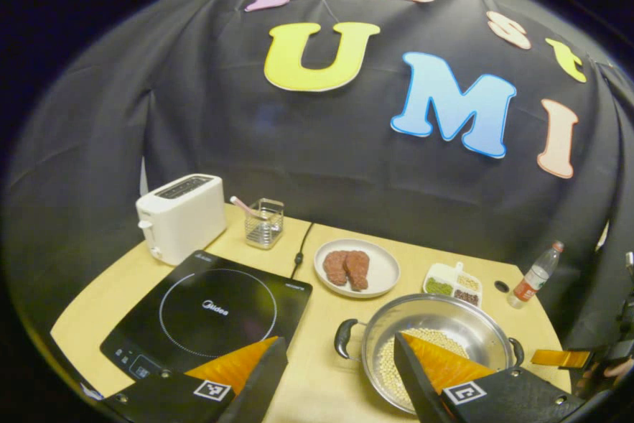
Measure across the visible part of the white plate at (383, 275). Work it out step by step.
Actual span ≈ 22.3 cm
Edges: (314, 268), (399, 268)
Span in pixels = 399 - 314 = 85 px
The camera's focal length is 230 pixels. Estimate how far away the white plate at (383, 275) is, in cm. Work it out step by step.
Distance = focal length · actual span / span in pixels = 230 · 22.3 / 85 = 60.3 cm
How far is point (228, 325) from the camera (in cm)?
30.3
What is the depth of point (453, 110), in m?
0.533
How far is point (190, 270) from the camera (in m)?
0.391
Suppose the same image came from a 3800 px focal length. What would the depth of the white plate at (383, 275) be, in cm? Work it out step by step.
Distance = focal length · actual span / span in pixels = 3800 · 22.3 / 85 = 996.9 cm
